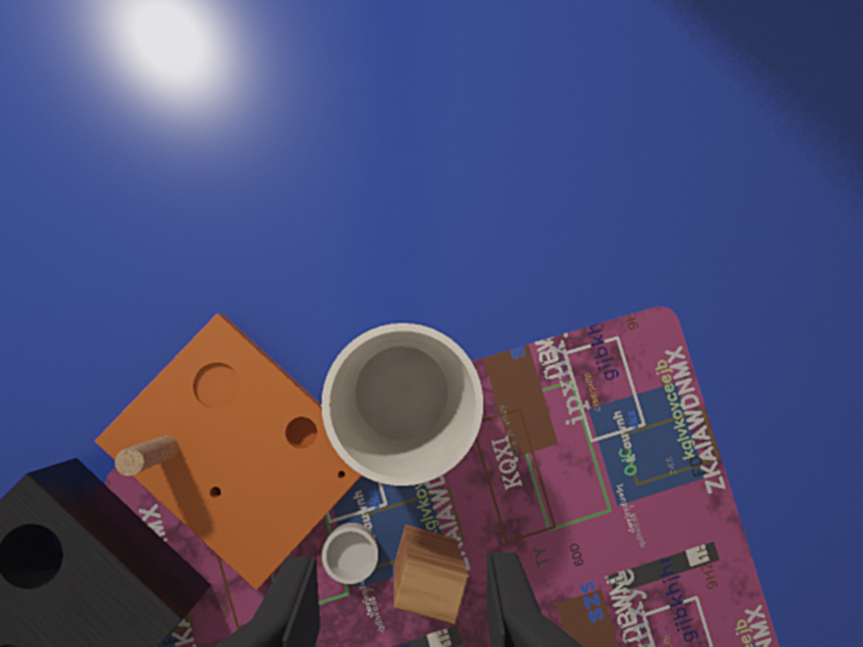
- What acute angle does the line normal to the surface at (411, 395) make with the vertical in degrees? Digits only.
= 0
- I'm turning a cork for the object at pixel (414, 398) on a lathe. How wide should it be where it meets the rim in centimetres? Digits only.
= 6.4
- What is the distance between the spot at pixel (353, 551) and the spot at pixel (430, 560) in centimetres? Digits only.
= 6.5
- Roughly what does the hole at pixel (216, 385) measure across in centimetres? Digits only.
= 2.5
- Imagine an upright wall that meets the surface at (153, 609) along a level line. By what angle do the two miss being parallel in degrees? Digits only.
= 90
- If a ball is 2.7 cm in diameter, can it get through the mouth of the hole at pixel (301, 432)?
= no
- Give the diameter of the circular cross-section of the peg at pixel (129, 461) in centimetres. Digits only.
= 1.3
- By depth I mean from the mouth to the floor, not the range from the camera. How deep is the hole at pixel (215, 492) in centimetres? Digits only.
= 1.3
